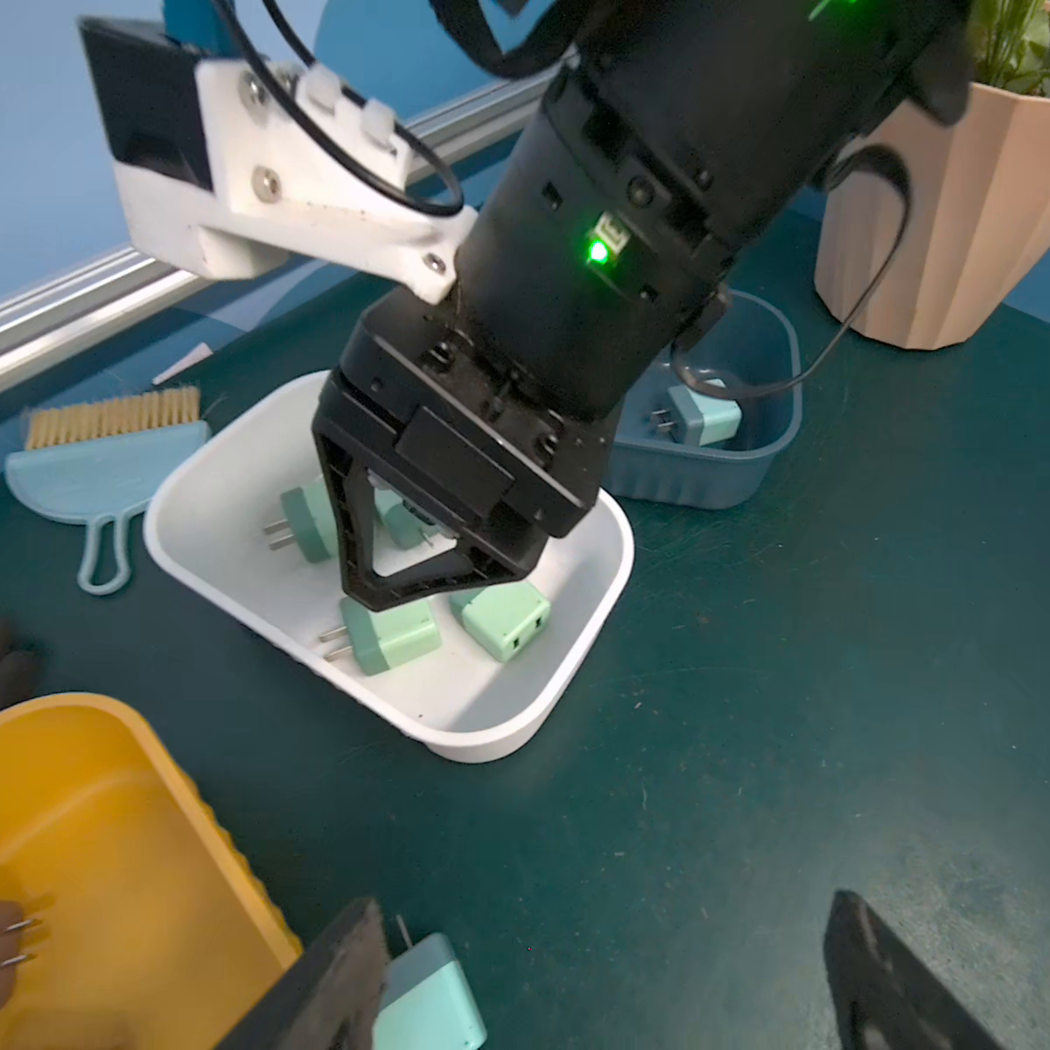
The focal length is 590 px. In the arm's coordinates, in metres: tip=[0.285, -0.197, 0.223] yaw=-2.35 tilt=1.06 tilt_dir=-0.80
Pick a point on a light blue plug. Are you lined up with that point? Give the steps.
Light blue plug: pixel (425, 1003)
Spot straight below the gripper: (585, 953)
Error right in the image ≈ -0.064 m
Error up in the image ≈ -0.017 m
Image right, in the arm's axes = (cos(yaw), sin(yaw)) = (cos(-2.35), sin(-2.35)) = (-0.703, -0.711)
Image up, in the arm's axes = (-sin(yaw), cos(yaw)) = (0.711, -0.703)
Move = error right * image right + error up * image up = -0.064 * (-0.703, -0.711) + (-0.017) * (0.711, -0.703) = (0.033, 0.057) m
Goal = tip + move = (0.285, -0.197) + (0.033, 0.057) = (0.318, -0.140) m
Distance to move = sqrt(0.033^2 + 0.057^2) = 0.066 m
Lined up (within 0.02 m)? 0.066 >= 0.02, so no
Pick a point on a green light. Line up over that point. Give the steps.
Green light: pixel (600, 252)
Spot straight below the gripper: (585, 953)
Error right in the image ≈ -0.004 m
Error up in the image ≈ 0.110 m
Image right, in the arm's axes = (cos(yaw), sin(yaw)) = (cos(-2.35), sin(-2.35)) = (-0.703, -0.711)
Image up, in the arm's axes = (-sin(yaw), cos(yaw)) = (0.711, -0.703)
Move = error right * image right + error up * image up = -0.004 * (-0.703, -0.711) + 0.110 * (0.711, -0.703) = (0.081, -0.074) m
Goal = tip + move = (0.285, -0.197) + (0.081, -0.074) = (0.366, -0.271) m
Distance to move = sqrt(0.081^2 + (-0.074)^2) = 0.110 m
Lined up before moving (within 0.02 m)? 0.110 >= 0.02, so no
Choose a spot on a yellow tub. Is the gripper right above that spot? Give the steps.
Yellow tub: pixel (77, 820)
Spot straight below the gripper: (585, 953)
Error right in the image ≈ -0.246 m
Error up in the image ≈ 0.050 m
Image right, in the arm's axes = (cos(yaw), sin(yaw)) = (cos(-2.35), sin(-2.35)) = (-0.703, -0.711)
Image up, in the arm's axes = (-sin(yaw), cos(yaw)) = (0.711, -0.703)
Move = error right * image right + error up * image up = -0.246 * (-0.703, -0.711) + 0.050 * (0.711, -0.703) = (0.208, 0.140) m
Goal = tip + move = (0.285, -0.197) + (0.208, 0.140) = (0.493, -0.057) m
Distance to move = sqrt(0.208^2 + 0.140^2) = 0.251 m
Lined up (within 0.02 m)? 0.251 >= 0.02, so no
